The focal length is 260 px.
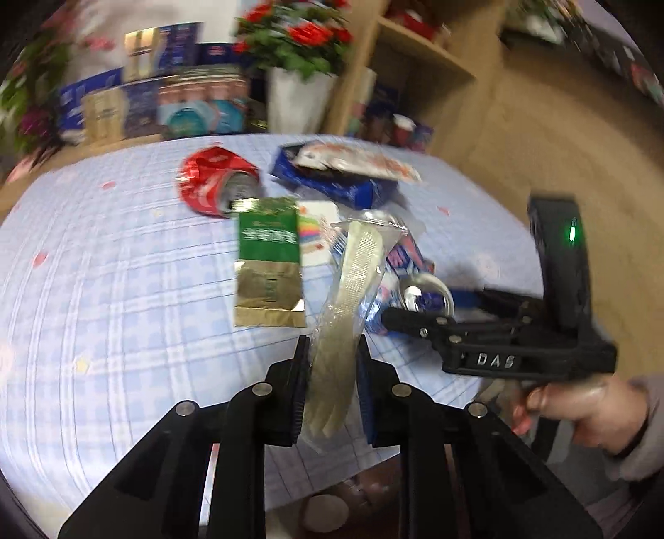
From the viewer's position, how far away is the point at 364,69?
0.485 m

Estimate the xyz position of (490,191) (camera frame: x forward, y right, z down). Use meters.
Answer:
(0.733, 0.563, -0.295)

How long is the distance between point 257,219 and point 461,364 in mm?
176

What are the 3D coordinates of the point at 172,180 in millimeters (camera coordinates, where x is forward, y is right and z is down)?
(293, -223, -134)

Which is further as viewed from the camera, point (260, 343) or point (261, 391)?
point (260, 343)

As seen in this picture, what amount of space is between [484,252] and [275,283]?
0.338 meters

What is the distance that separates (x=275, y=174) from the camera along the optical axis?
0.311 m

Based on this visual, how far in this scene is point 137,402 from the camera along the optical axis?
0.114 metres

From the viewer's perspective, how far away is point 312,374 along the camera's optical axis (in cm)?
10.8

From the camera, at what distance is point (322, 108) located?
54.8 cm

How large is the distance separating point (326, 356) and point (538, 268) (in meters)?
0.516

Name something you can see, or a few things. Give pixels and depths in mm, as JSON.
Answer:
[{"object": "pale translucent wrapper", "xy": [347, 299], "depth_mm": 122}]

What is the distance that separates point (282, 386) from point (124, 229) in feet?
0.862

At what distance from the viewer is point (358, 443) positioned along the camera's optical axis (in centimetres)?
14.2

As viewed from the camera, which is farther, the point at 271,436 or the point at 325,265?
the point at 325,265

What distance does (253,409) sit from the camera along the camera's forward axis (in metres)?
0.067

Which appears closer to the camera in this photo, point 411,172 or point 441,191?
point 411,172

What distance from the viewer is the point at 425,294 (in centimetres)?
19.1
